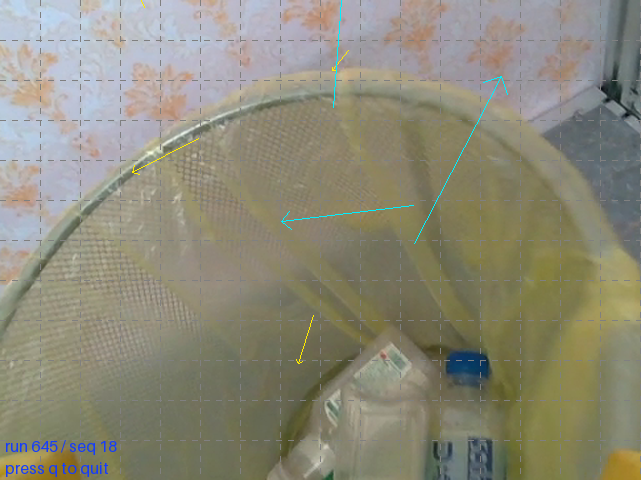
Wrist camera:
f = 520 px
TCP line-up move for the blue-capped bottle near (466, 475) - 3.4 inches right, 7.8 inches down
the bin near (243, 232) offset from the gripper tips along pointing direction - 8.4 inches
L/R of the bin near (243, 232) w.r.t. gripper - Left
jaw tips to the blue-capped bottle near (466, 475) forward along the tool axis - 7.3 inches
